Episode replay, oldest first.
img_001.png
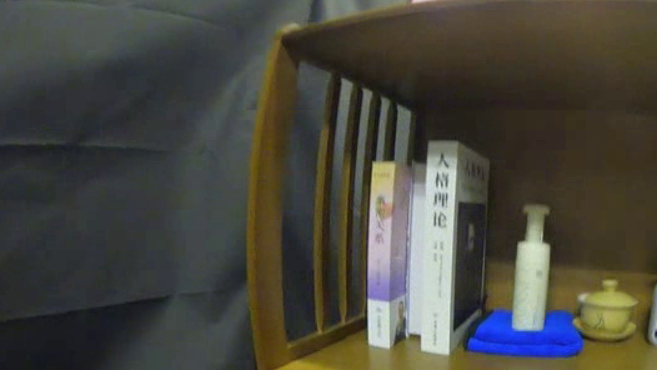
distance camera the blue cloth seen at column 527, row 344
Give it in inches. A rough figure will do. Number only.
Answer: 15
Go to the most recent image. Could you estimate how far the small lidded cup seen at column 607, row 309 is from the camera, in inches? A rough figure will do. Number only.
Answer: 15
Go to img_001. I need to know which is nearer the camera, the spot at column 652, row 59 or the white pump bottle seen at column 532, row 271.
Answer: spot at column 652, row 59
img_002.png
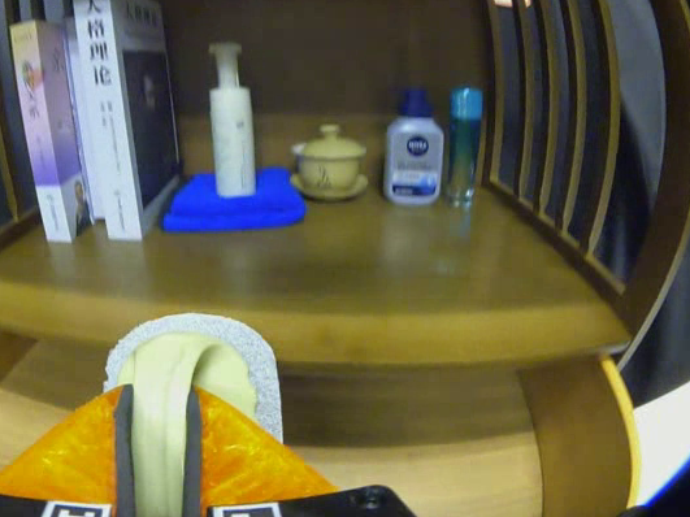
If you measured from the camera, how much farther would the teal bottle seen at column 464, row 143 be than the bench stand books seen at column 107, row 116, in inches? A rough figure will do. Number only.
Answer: 6
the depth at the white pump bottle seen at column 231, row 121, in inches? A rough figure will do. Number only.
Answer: 15
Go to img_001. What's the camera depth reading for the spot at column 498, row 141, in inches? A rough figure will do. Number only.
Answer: 23
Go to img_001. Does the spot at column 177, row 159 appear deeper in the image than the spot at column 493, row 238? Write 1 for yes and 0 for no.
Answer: 1
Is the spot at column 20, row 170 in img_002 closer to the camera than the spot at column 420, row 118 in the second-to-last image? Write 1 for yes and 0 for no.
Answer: 1
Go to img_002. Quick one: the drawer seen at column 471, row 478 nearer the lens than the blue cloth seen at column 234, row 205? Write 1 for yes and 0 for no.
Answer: 1
